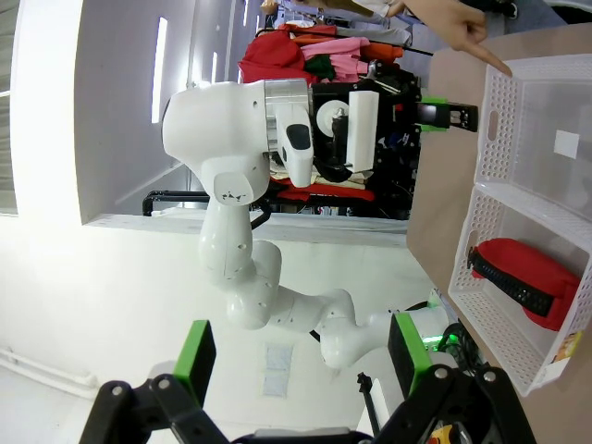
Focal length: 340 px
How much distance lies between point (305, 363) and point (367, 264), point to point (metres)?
0.98 meters
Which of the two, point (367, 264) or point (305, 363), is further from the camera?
point (305, 363)
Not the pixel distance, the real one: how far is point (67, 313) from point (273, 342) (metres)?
1.64 meters
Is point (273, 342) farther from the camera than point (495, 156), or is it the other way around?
point (273, 342)
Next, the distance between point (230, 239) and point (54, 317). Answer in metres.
2.56 meters
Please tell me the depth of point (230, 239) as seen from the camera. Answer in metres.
0.53 meters
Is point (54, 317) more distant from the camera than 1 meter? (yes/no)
yes
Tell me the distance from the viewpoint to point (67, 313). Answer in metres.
2.11 meters
